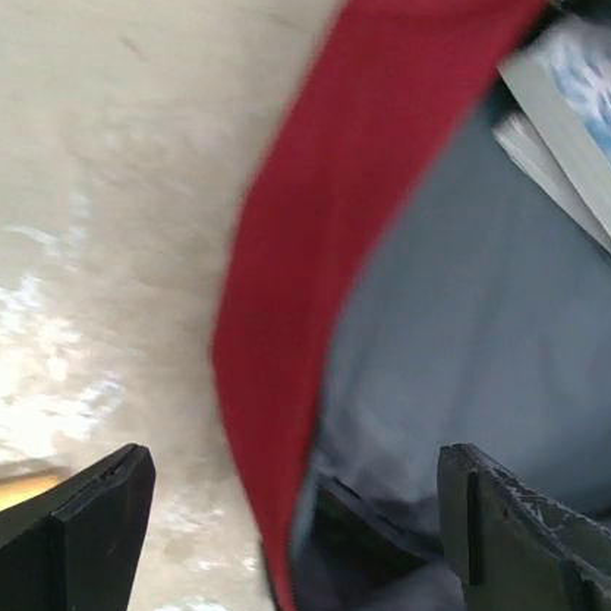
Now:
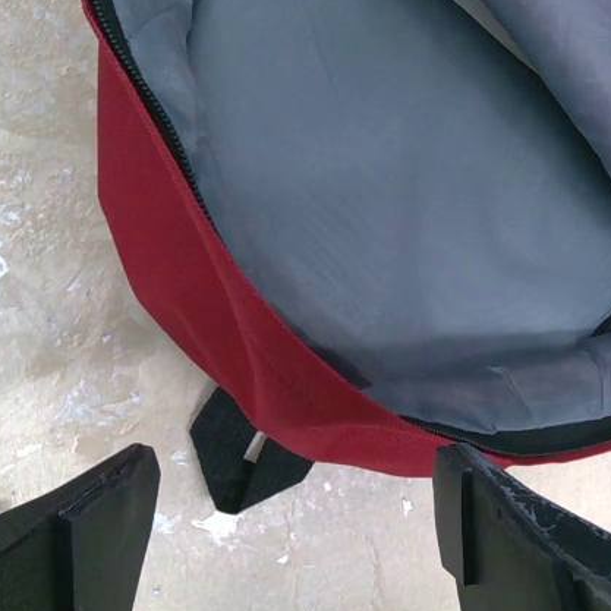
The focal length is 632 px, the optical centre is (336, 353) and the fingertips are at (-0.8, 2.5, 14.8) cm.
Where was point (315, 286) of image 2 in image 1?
[381, 430]
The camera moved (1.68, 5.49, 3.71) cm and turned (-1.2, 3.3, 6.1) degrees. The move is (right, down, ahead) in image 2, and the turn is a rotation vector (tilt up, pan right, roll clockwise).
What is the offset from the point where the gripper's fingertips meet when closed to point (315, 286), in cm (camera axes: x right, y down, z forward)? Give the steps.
Same point in image 1: (381, 430)
Lens distortion: small
Without the rotation = (381, 430) rotated by (1.2, -3.3, -6.1) degrees = (352, 413)
Parallax in y = 413 - 286 = 127 px
Pixels from centre = 413 - 353 = 60 px
Depth = (focal length × move down - pixels from centre × move ahead) / parallax = (632 × 5.49 - 60 × 3.71) / 127 = (3469.68 - 222.6) / 127 = 3247.08 / 127 = 25.6 cm
Right of the camera = (x - centre x) × depth / focal length = (315 - 336) × 25.6 / 632 = -0.9 cm
Down from the camera = (y - centre y) × depth / focal length = (286 - 353) × 25.6 / 632 = -2.7 cm
From the fingertips = (right, down, depth) - fingertips = (-0.9, -2.7, 25.6) - (-0.8, 2.5, 14.8) = (-0.1, -5.2, 10.8) cm
If I closed now, would that point be between the fingertips? no
